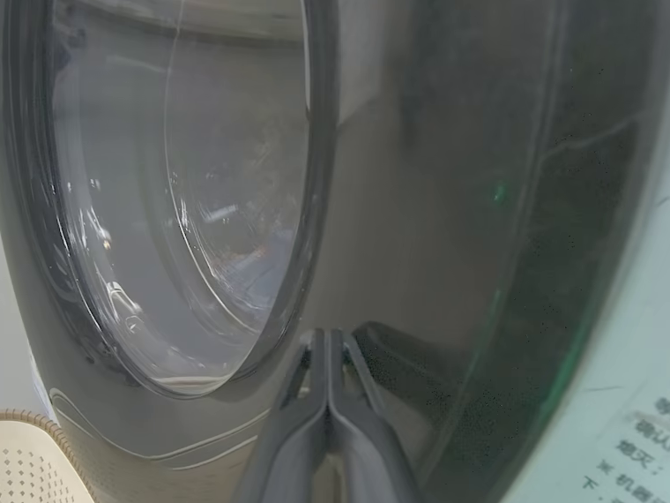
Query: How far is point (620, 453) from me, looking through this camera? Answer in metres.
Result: Estimated at 0.090 m.
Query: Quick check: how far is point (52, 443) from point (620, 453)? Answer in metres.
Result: About 0.451 m apart.
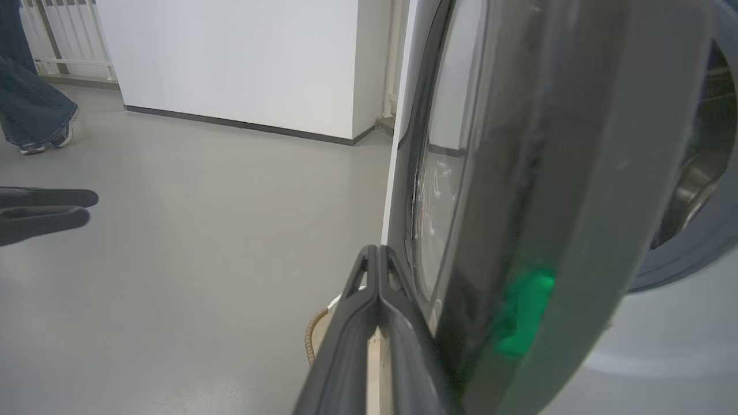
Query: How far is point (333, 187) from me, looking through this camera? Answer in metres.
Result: Estimated at 1.188 m.
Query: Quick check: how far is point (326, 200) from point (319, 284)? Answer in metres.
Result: About 0.435 m apart.
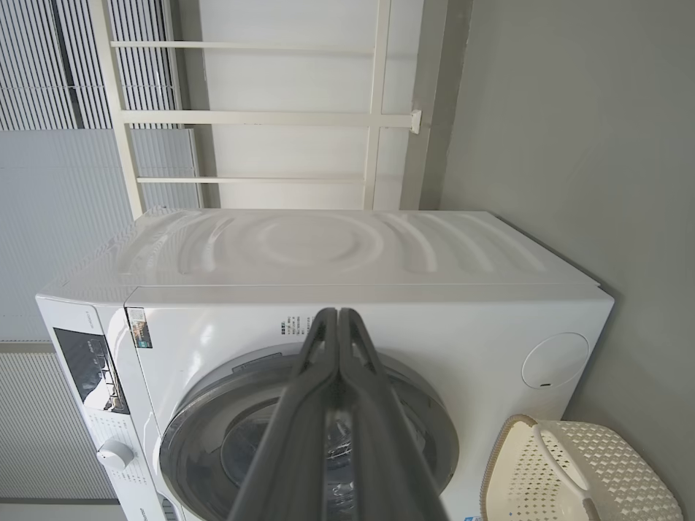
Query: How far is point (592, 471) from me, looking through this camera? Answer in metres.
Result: Estimated at 0.412 m.
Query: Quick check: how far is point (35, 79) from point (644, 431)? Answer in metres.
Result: About 1.676 m apart.
